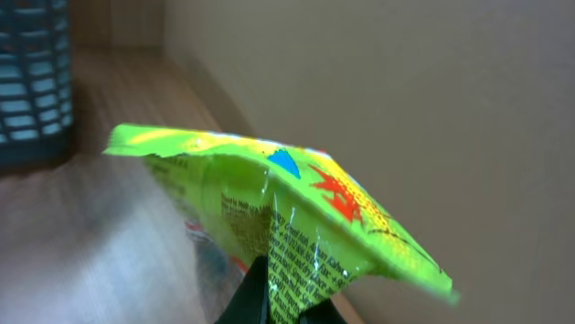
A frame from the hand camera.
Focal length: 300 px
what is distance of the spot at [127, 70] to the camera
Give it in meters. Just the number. 0.610
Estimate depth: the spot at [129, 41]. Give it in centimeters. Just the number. 66.3
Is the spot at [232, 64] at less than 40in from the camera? Yes
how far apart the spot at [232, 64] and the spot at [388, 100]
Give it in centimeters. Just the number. 30.9
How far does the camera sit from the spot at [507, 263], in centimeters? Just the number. 24.8
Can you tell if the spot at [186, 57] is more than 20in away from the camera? Yes
